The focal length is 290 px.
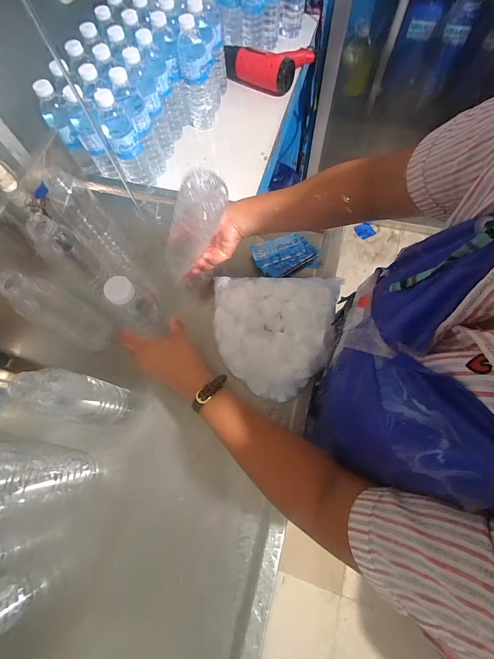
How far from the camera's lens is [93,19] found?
0.598 m

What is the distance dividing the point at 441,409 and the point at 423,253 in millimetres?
157

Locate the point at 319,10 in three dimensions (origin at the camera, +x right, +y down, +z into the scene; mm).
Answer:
(228, -1008, 910)

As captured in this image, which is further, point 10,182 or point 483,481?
point 10,182

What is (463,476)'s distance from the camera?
17.7 cm

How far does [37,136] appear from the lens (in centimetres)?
55.7

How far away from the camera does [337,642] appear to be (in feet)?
3.318

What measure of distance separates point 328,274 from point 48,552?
672 millimetres

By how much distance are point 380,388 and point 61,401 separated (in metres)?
0.373

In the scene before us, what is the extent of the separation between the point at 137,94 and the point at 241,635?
0.909 metres

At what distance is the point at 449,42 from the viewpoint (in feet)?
4.919

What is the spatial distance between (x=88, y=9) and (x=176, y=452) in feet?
2.916

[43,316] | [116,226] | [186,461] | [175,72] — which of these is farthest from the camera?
[175,72]

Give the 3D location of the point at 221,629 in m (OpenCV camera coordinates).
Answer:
(-0.038, 0.444, 0.426)

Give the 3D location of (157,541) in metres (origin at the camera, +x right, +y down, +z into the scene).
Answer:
(-0.134, 0.319, 0.434)

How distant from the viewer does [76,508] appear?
498mm

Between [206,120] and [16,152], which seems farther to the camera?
[206,120]

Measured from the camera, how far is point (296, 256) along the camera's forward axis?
552mm

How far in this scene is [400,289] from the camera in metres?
0.282

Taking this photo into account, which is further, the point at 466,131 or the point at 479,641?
the point at 466,131

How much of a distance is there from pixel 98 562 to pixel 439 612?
18.08 inches

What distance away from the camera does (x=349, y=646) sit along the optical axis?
40.63 inches

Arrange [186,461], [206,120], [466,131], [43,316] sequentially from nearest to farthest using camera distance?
[466,131], [43,316], [186,461], [206,120]
